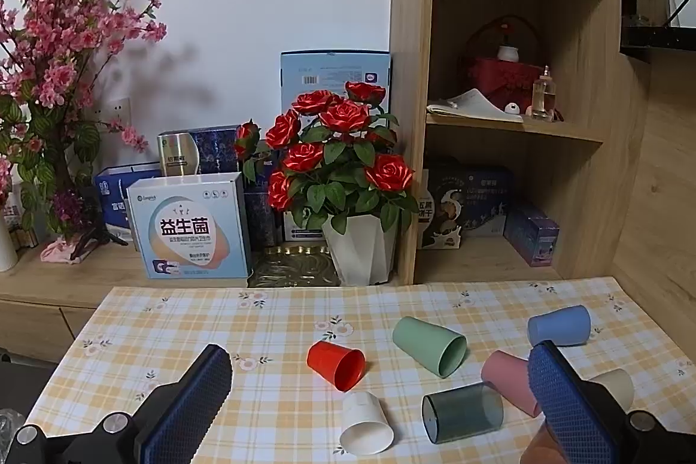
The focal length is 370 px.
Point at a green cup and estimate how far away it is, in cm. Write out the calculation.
Position in the image: (438, 348)
Opposite edges: (418, 361), (440, 325)
Span in the image = sqrt((440 - 418)^2 + (361 - 325)^2) = 42 px
Actual span ≈ 6.3 cm
Distance = focal length * actual span / span in the image = 370 * 6.3 / 42 = 55.5 cm
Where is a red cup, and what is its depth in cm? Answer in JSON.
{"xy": [338, 364], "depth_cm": 47.9}
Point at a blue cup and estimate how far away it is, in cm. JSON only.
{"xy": [567, 326], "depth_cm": 56.3}
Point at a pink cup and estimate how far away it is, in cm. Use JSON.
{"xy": [504, 372], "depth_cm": 47.7}
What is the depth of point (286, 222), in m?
0.963
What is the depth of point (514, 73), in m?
0.771
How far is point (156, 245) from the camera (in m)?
0.746
